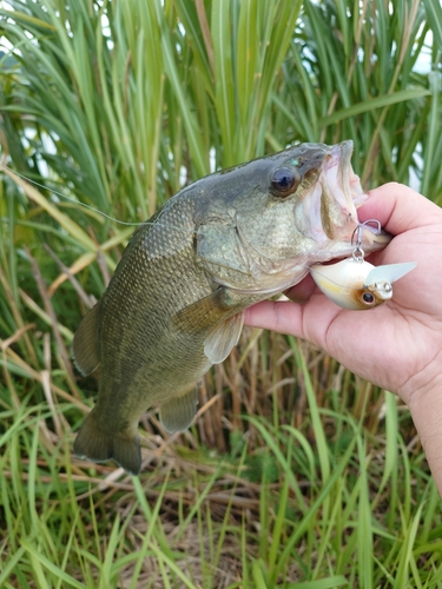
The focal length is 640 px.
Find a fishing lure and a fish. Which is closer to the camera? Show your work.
Fishing lure: pixel (358, 278), depth: about 37.6 cm
Fish: pixel (206, 284), depth: about 42.1 cm
Compare the depths: 37.6 < 42.1
Closer to the camera: fishing lure
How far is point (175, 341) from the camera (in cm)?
44.7
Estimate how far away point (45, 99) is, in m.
0.587
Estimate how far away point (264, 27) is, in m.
0.467
